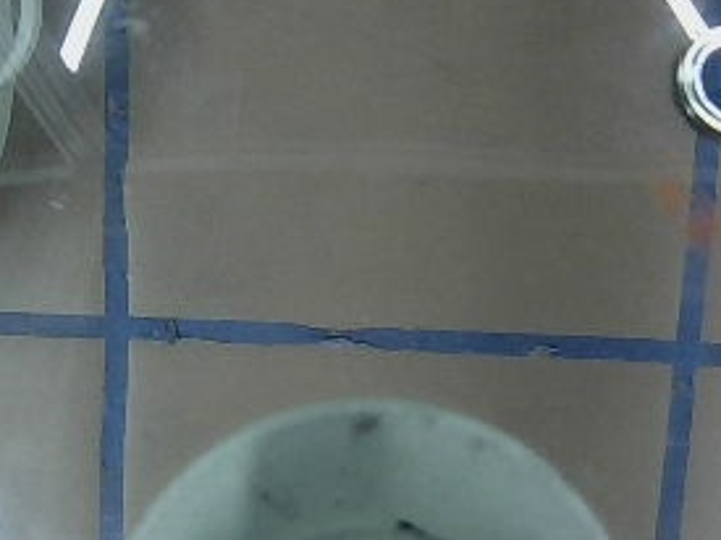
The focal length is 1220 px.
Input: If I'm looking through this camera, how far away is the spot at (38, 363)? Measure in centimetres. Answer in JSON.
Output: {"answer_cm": 50.8}
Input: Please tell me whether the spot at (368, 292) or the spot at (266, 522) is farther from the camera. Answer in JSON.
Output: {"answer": "spot at (368, 292)"}
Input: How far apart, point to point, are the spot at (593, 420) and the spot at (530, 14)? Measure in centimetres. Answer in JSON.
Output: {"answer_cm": 17.3}
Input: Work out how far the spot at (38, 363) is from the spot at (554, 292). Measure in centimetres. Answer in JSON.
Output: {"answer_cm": 21.8}
